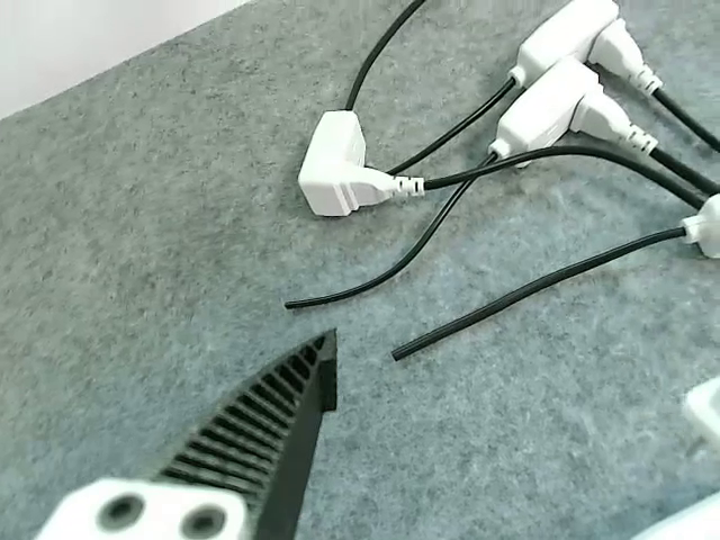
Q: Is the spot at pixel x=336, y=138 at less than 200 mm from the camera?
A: no
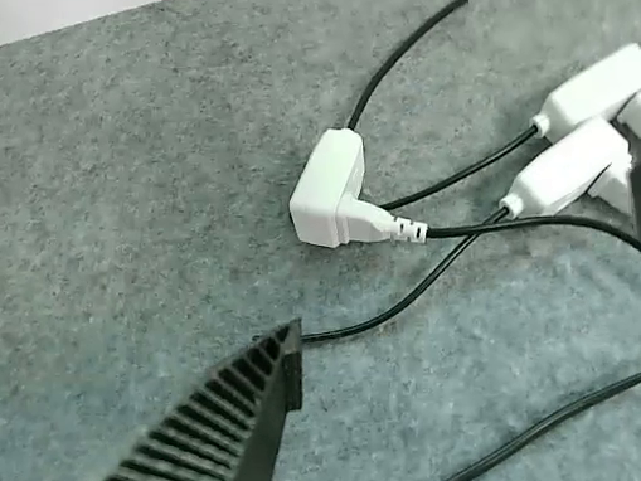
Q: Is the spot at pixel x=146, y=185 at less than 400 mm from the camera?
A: yes
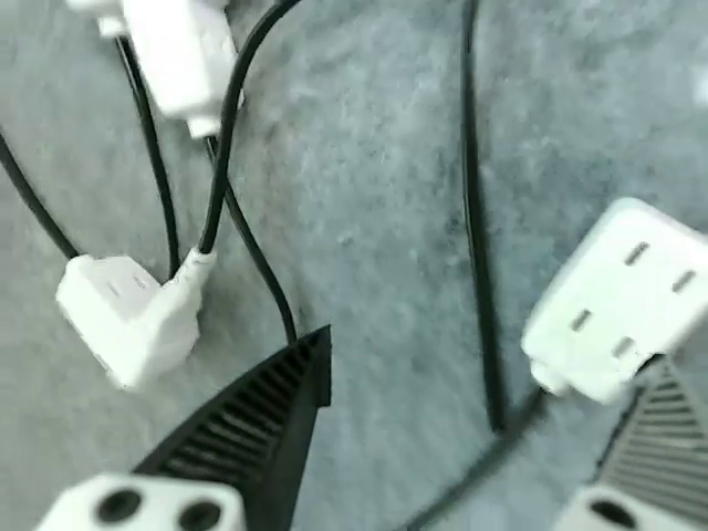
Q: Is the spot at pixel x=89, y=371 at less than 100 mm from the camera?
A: no
